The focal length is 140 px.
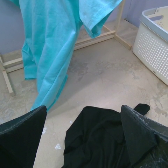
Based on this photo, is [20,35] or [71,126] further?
[20,35]

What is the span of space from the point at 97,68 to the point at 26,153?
540 mm

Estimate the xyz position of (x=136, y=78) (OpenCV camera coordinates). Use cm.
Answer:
(23.2, -2.4, 58.8)

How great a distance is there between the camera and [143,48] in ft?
1.994

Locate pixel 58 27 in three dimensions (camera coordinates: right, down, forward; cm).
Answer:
(-6.8, -15.0, 36.5)

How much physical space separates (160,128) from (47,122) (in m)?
0.422

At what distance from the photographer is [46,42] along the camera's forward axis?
0.418 metres

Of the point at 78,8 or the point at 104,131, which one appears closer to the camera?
the point at 78,8

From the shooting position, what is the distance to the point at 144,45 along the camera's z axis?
59.7 centimetres

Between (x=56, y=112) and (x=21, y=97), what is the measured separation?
0.492 feet

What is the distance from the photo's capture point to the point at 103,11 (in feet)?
0.929

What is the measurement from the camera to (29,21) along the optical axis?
484 mm

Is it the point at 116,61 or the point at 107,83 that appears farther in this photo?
the point at 116,61

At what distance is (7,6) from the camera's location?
56.2 centimetres

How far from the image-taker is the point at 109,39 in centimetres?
76.9

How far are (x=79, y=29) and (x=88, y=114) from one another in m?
0.264

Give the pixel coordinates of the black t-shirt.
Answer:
(96, 140)

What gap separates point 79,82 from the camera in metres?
0.565
